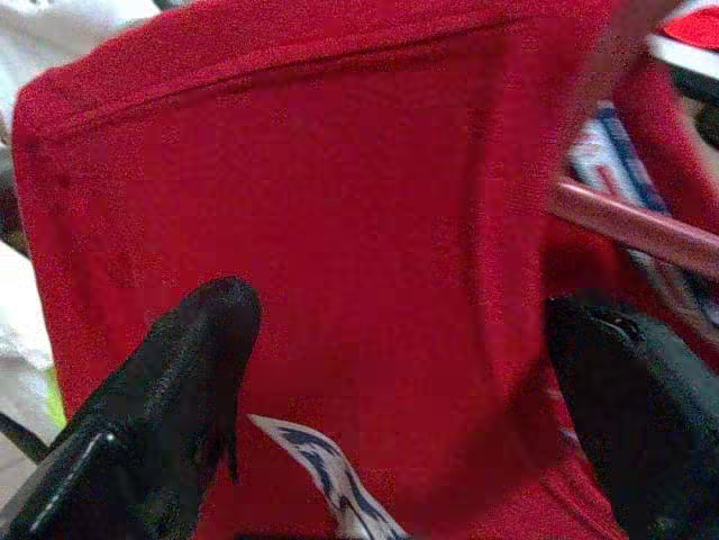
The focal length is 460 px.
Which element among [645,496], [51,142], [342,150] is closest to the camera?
[645,496]

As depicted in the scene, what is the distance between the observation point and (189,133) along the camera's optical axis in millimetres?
111

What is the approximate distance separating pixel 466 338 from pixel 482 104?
0.047 metres

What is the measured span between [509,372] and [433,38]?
0.066 m

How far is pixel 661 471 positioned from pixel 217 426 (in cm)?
6.7

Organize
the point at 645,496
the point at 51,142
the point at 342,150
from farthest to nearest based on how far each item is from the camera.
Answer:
the point at 51,142 → the point at 342,150 → the point at 645,496

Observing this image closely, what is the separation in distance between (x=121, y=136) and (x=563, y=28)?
11.0cm

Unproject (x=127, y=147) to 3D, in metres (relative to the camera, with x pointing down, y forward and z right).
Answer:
(-0.034, 0.124, -0.064)

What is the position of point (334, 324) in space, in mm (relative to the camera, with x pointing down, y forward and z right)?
(12, 110, -7)

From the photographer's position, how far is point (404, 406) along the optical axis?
0.111 meters

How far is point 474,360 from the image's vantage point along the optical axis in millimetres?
98

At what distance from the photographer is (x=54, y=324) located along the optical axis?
0.164 m

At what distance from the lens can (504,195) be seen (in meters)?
0.080

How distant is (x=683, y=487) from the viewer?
6.0 centimetres

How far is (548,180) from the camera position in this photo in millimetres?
78

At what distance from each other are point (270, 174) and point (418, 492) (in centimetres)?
9.3

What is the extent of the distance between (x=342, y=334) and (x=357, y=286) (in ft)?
0.046

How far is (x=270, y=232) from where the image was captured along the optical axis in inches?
4.30

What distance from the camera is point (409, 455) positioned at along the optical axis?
11.8 centimetres

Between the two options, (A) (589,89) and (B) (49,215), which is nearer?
(A) (589,89)

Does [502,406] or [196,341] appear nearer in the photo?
[196,341]

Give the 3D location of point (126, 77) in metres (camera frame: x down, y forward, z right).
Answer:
(-0.049, 0.113, -0.058)

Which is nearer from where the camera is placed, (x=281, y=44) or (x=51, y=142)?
(x=281, y=44)
